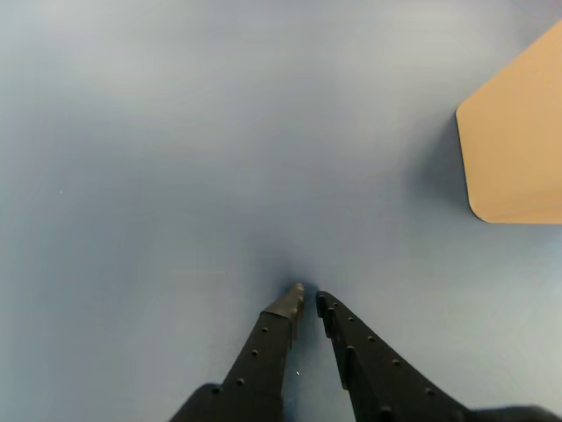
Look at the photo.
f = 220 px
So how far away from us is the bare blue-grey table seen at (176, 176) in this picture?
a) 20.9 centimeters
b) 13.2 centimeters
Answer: b
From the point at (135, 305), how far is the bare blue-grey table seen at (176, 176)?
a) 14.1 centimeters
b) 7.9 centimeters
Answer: b
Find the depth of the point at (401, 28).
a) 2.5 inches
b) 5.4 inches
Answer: b
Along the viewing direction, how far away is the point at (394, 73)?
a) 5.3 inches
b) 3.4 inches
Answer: a
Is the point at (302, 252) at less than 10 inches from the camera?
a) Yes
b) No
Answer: a
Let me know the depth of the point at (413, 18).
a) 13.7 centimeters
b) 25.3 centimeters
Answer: a
